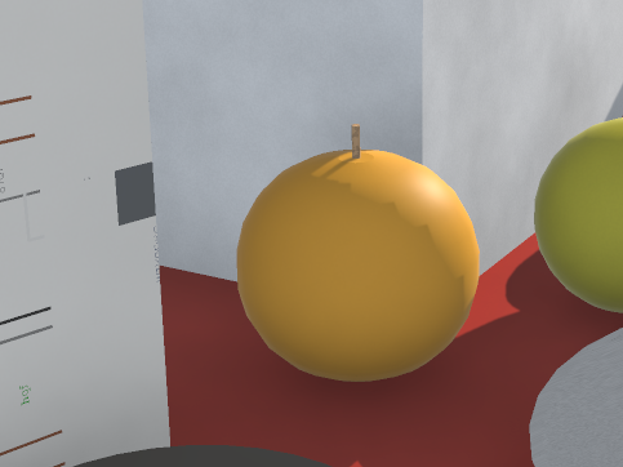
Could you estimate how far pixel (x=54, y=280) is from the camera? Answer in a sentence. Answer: Judging by eye, pixel (x=54, y=280) is 34.6 centimetres from the camera.
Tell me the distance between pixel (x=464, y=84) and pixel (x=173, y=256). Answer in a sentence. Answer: The 3D distance between pixel (x=464, y=84) and pixel (x=173, y=256) comes to 13.0 centimetres.
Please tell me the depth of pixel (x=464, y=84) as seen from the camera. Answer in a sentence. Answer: The distance from the camera to pixel (x=464, y=84) is 47.9 centimetres.
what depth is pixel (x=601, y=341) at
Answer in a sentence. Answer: The picture puts pixel (x=601, y=341) at a depth of 41.8 centimetres.
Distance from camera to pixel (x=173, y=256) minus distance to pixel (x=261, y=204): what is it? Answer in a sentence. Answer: Relative to the camera, pixel (x=173, y=256) is deeper than pixel (x=261, y=204) by 10.8 centimetres.
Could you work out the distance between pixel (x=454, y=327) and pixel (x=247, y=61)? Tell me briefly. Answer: Straight-line distance, pixel (x=454, y=327) to pixel (x=247, y=61): 12.7 centimetres.
